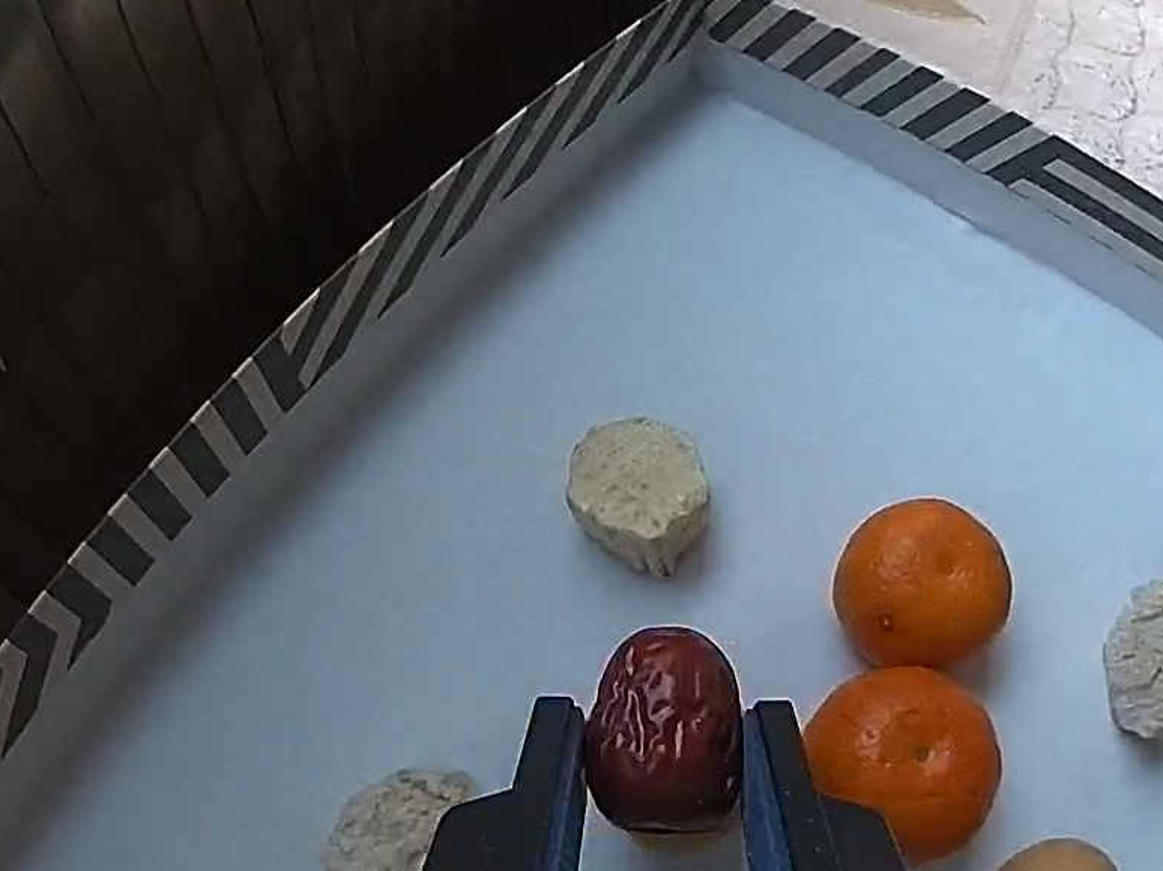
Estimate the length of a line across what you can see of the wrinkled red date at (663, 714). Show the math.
True size ≈ 2.8 cm
Edges: (661, 835), (665, 627)
Size in the image = √((665 − 661)² + (835 − 627)²) = 208 px
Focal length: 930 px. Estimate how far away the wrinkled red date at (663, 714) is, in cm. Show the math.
Depth = focal length × true size / size in the image = 930 × 2.8 / 208 = 12.5 cm
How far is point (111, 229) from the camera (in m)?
0.229
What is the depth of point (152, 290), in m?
0.258
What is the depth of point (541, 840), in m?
0.090
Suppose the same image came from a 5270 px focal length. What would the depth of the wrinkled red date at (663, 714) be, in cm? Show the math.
Depth = focal length × true size / size in the image = 5270 × 2.8 / 208 = 70.9 cm
